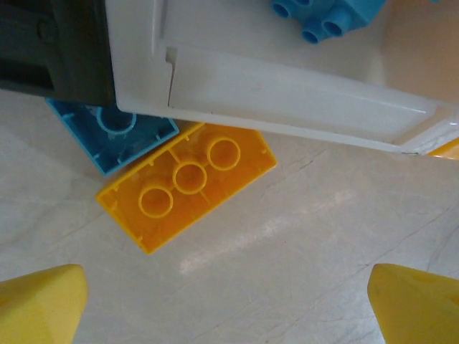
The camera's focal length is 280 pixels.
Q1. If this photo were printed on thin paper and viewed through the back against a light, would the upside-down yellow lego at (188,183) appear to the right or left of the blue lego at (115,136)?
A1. left

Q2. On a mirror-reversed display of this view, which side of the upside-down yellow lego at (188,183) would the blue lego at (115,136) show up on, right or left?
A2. right

